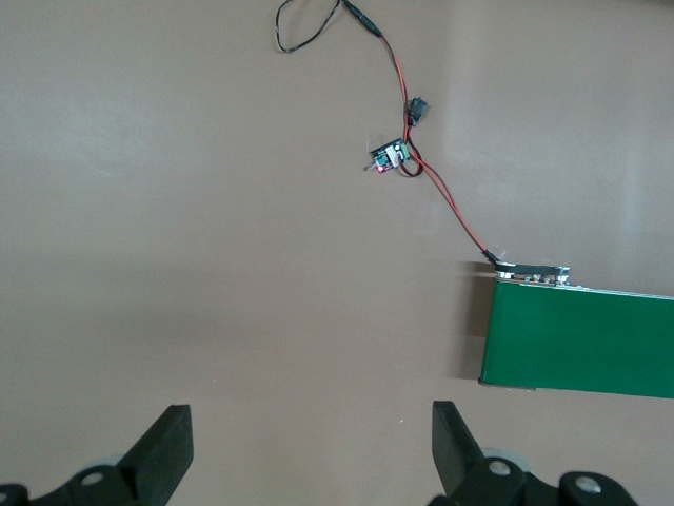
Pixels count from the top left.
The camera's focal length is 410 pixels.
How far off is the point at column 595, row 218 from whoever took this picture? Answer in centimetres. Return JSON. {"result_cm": 63.0}
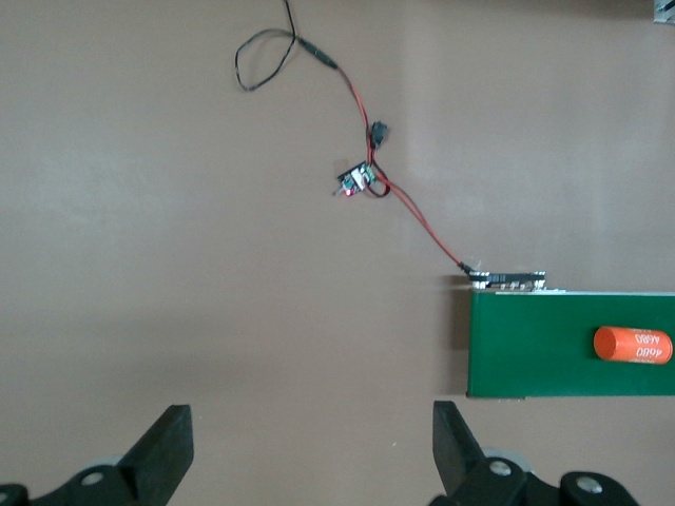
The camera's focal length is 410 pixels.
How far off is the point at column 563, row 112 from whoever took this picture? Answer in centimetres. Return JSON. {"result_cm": 63.2}
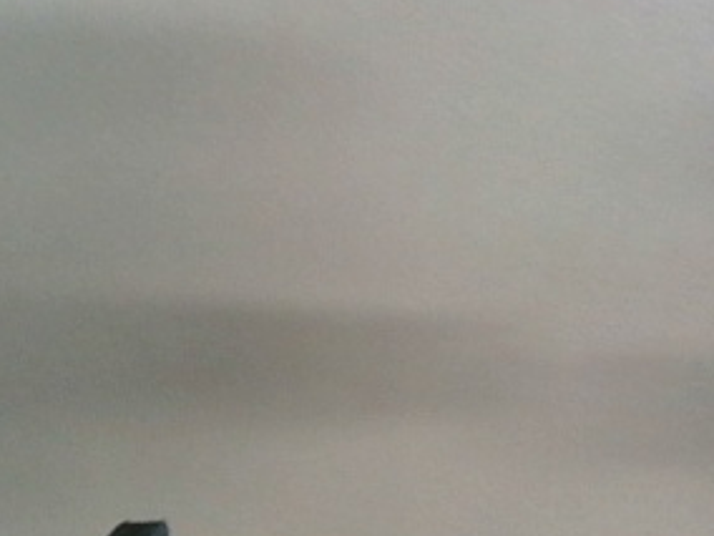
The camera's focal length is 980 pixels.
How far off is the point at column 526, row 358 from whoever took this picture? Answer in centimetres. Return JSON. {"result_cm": 28.7}
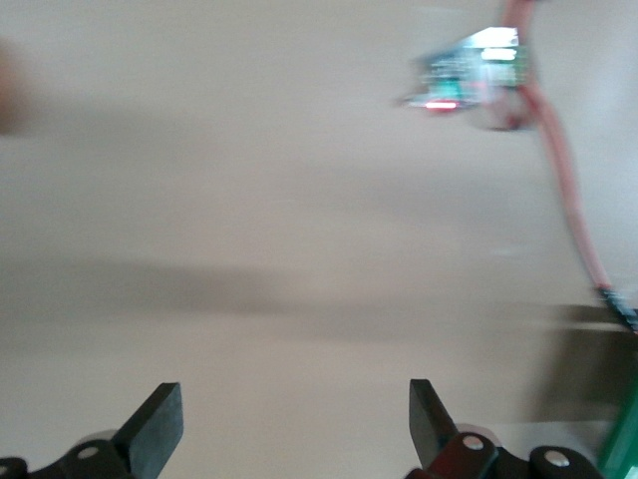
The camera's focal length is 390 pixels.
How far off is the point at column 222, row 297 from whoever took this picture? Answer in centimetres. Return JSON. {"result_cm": 24.7}
